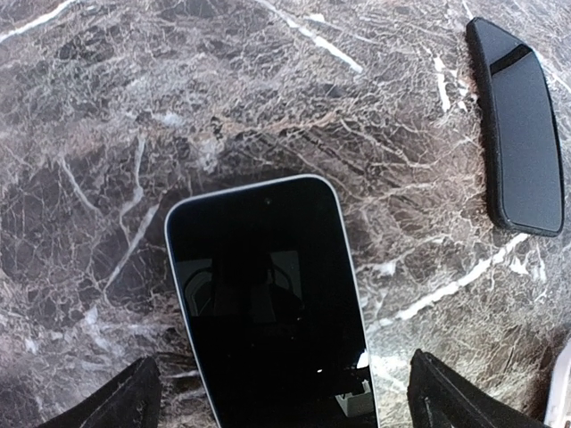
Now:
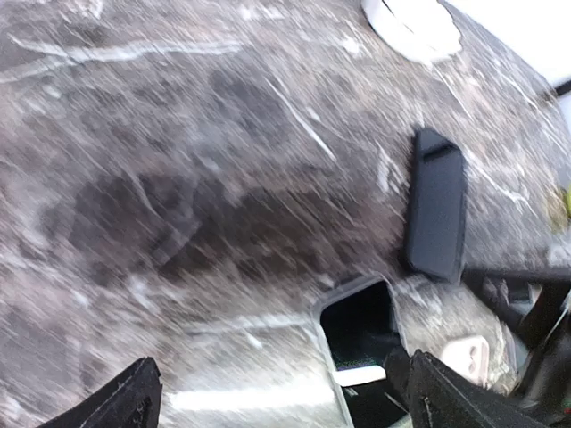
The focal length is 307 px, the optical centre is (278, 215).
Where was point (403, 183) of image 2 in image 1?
[468, 94]
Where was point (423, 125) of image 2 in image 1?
[471, 16]
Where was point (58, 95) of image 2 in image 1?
out of view
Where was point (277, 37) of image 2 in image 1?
out of view
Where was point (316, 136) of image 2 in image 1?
[324, 43]
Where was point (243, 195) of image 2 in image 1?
[221, 150]
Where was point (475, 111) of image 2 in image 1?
[528, 6]
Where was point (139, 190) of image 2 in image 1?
[69, 179]
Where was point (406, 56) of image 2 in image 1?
out of view
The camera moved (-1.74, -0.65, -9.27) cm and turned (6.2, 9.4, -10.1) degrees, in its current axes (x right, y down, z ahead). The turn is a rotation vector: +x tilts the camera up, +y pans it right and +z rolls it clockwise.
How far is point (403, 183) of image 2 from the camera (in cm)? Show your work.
Same point in image 1: (468, 94)
Lens distortion: too large to triangulate
Depth by eye ≈ 27.2 cm
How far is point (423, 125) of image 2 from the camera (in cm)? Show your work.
Same point in image 1: (471, 16)
Lens distortion: too large to triangulate
Depth by eye ≈ 29.8 cm
